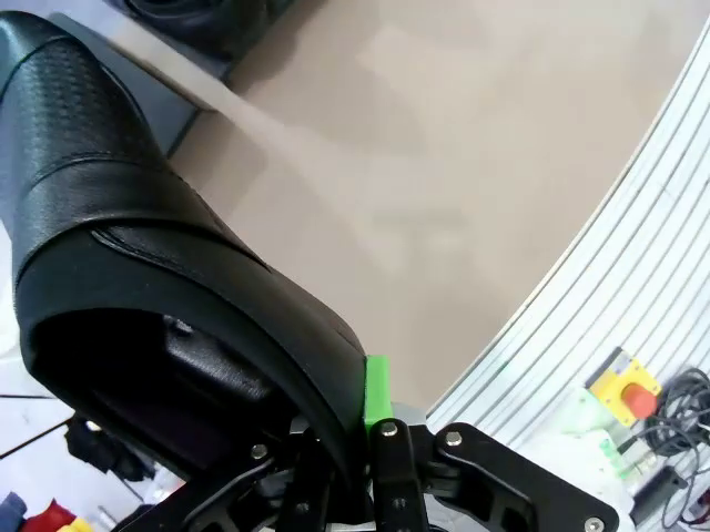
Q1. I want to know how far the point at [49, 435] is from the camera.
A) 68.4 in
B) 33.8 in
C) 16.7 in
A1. A)

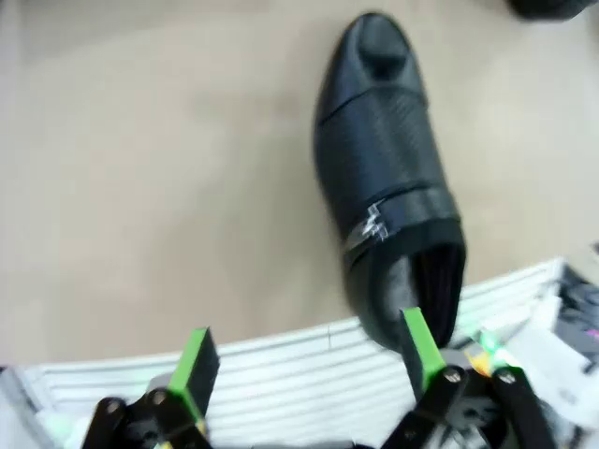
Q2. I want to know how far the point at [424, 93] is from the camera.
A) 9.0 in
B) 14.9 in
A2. A)

